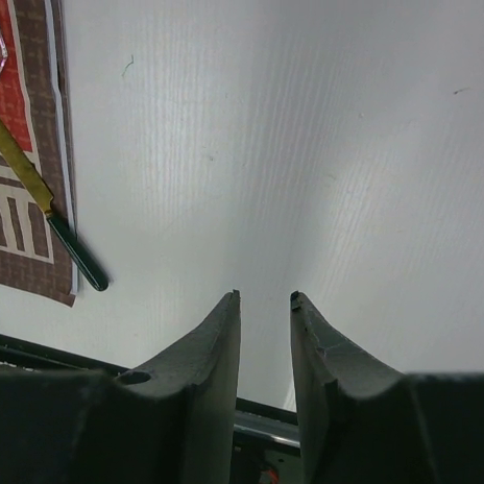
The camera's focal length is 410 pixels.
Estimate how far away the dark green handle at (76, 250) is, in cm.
35.7
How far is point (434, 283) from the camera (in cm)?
32.4
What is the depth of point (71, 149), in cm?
32.0
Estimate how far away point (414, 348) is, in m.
0.361
